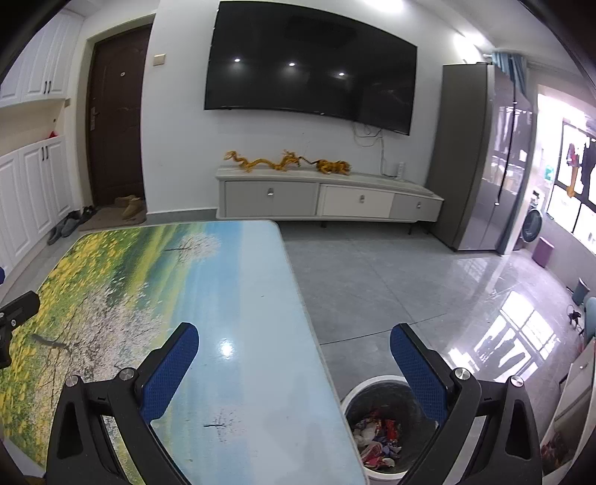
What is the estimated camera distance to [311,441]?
0.573ft

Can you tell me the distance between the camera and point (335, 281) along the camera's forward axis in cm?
117.1

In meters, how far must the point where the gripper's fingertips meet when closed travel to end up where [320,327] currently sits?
0.82

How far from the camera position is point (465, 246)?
161.3cm

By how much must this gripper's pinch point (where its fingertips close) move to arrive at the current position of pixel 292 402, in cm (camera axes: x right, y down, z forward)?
(-0.4, 11.6, 8.3)

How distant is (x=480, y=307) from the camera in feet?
3.51

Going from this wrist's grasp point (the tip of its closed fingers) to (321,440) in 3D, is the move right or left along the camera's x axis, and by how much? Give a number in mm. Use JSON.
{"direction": "right", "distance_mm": 25}

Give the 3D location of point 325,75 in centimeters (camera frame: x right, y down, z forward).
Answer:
(19.9, -123.2, 115.8)

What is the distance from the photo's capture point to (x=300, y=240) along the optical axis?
1493 millimetres

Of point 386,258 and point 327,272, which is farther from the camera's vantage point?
point 386,258

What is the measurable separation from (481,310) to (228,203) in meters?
1.70

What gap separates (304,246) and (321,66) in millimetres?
1246

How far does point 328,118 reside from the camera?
140.5 centimetres

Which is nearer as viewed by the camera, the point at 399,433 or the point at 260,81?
the point at 399,433

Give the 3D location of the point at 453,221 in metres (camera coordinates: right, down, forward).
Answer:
(1.360, -0.328, 1.605)

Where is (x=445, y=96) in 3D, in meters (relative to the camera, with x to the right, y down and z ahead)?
(1.372, -1.484, 1.344)

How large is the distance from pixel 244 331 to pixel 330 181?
128.7cm

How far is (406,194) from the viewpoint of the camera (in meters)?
1.57

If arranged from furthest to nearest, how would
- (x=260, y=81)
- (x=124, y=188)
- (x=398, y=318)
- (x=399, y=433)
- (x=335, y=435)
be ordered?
(x=124, y=188) > (x=260, y=81) > (x=398, y=318) > (x=399, y=433) > (x=335, y=435)

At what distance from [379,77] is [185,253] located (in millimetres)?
1757

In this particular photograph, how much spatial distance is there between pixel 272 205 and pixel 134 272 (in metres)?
1.10

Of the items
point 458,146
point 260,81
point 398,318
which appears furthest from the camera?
point 458,146

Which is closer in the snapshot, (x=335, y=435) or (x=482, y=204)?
(x=335, y=435)

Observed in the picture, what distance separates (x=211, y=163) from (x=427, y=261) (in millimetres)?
1668

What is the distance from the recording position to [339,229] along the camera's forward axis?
1708 mm

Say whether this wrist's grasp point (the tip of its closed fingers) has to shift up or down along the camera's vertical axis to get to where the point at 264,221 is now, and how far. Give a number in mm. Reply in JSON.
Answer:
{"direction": "up", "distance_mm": 134}

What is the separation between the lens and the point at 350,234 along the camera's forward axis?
1660 millimetres
